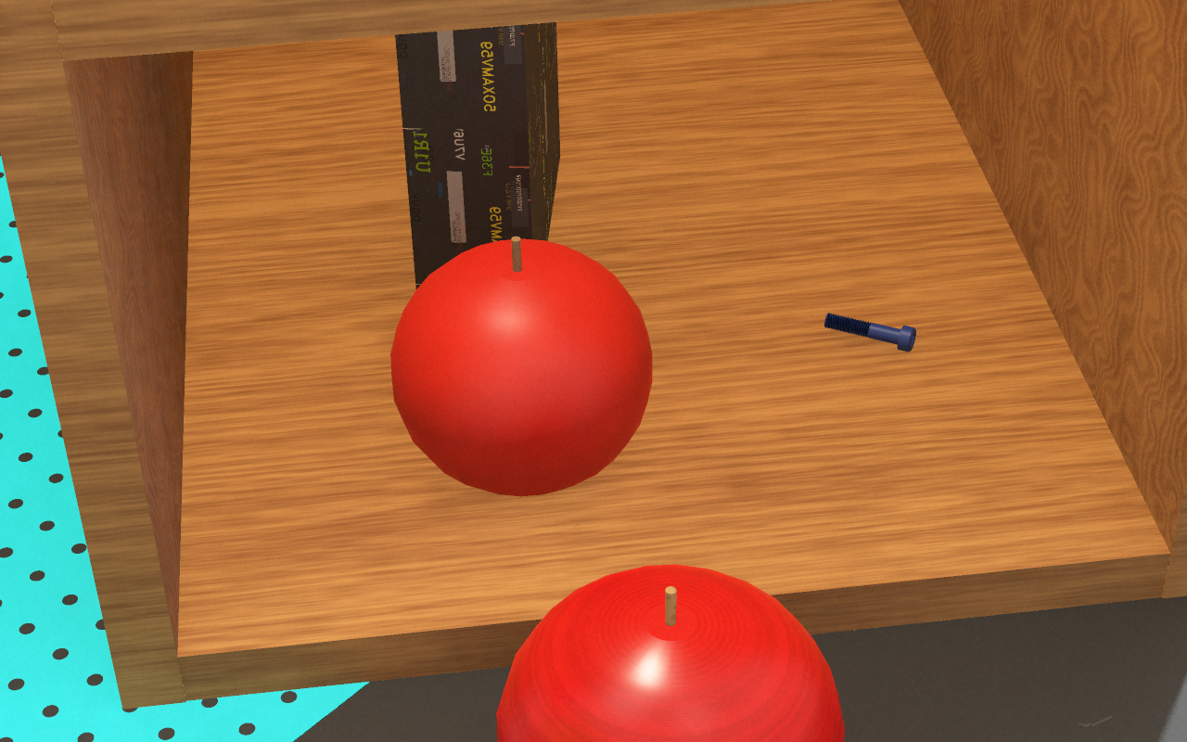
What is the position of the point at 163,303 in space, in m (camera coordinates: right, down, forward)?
(-0.123, -0.019, 0.624)

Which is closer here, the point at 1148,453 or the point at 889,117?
the point at 1148,453

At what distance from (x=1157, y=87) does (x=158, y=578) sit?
0.952 ft

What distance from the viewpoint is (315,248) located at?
2.358 feet

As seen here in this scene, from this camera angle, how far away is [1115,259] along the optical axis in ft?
2.039

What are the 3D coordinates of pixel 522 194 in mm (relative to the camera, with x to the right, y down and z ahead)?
(-21, -53, 653)

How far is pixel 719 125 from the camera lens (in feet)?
2.538

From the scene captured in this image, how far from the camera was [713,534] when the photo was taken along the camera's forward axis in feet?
1.993

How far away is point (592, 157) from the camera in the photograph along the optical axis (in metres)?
0.759

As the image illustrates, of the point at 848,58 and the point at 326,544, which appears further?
the point at 848,58

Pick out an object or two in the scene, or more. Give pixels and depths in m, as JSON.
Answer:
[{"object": "bolt", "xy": [874, 330], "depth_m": 0.670}]

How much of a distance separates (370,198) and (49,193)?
0.870 ft

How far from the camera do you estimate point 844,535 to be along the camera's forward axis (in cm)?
60.6

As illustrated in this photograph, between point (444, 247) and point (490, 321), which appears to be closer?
point (490, 321)

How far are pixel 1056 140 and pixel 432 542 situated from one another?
0.228 meters

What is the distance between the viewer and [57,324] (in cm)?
50.2

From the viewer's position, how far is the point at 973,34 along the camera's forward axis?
0.744 metres

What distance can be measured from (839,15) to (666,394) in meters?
0.240
